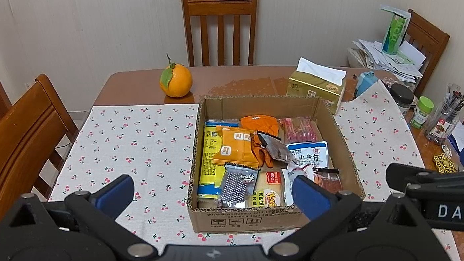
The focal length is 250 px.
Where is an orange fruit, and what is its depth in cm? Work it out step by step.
Location: (176, 77)
Edge pixels: (171, 96), (180, 64)
Apparent span = √((180 - 171)² + (96 - 64)²) = 33 px
True span ≈ 8.1 cm
Distance from the camera = focal length · true span / apparent span = 250 · 8.1 / 33 = 61.4 cm
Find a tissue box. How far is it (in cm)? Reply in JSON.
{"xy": [301, 83], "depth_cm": 55.0}
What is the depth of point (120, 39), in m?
1.316
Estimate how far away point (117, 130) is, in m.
0.524
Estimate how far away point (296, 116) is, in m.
0.510
